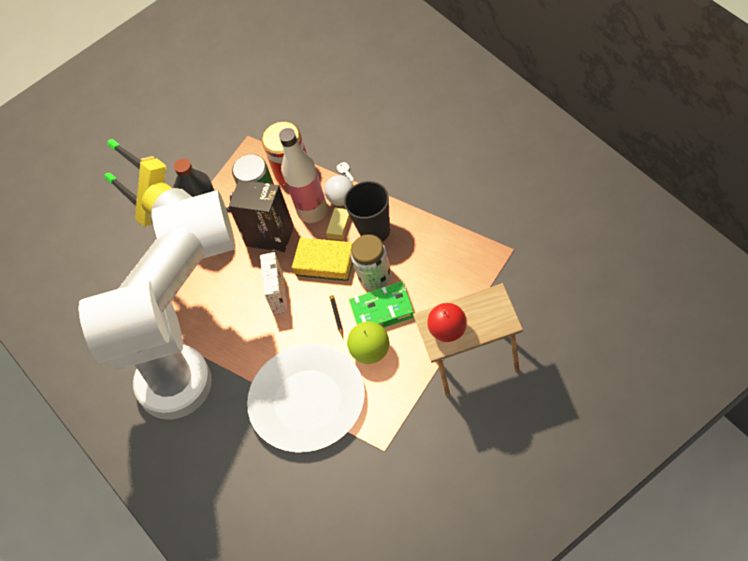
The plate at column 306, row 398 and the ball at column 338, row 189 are 1.3 ft apart.
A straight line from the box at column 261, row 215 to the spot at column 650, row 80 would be 2.3 ft long.
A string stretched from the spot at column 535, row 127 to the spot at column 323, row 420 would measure 2.3 ft.
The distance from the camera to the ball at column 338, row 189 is 7.8 ft.
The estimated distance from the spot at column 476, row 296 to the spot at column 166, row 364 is 1.7 ft.
